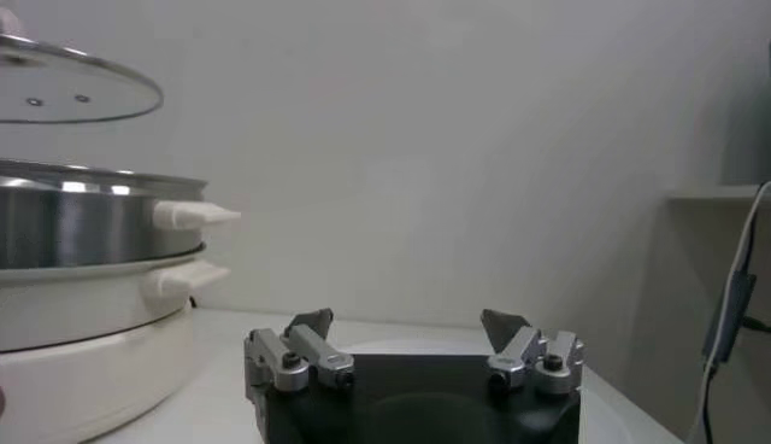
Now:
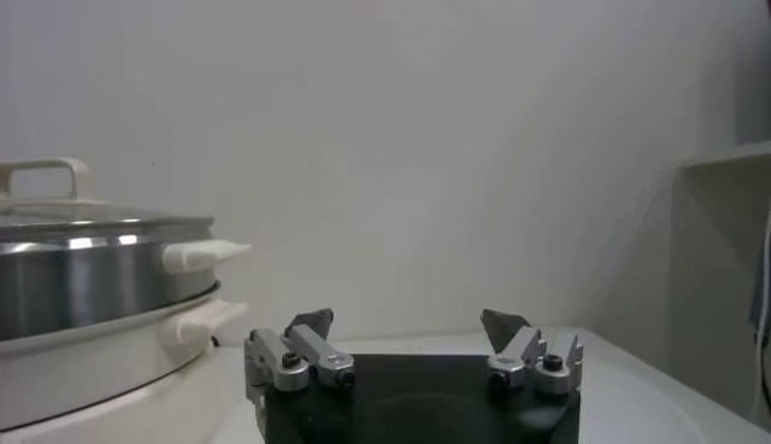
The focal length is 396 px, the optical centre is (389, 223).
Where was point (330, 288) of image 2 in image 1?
[311, 266]
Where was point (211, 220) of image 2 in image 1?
[204, 183]
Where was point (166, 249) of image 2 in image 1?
[158, 204]
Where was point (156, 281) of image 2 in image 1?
[143, 234]
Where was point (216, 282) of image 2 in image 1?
[201, 244]
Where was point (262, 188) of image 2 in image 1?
[257, 159]
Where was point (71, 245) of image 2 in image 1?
[64, 187]
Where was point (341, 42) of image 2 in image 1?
[356, 26]
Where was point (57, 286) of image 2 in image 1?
[46, 225]
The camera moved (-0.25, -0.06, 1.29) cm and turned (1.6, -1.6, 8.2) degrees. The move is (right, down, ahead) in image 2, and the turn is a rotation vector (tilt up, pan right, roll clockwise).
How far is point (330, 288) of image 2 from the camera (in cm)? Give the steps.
Match in image 1: (311, 266)
Lens distortion: small
With the camera's turn undone = (311, 266) rotated by (-1.6, 1.6, -8.2) degrees = (330, 287)
Disparity in y = 287 − 288 = -1 px, too small to triangulate
Estimated depth ≈ 70.1 cm
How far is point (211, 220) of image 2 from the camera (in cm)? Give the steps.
Match in image 1: (204, 183)
Lens distortion: small
With the camera's turn undone = (204, 183) rotated by (-1.6, 1.6, -8.2) degrees = (215, 220)
Disparity in x = 215 − 211 = 4 px, too small to triangulate
Estimated depth ≈ 40.5 cm
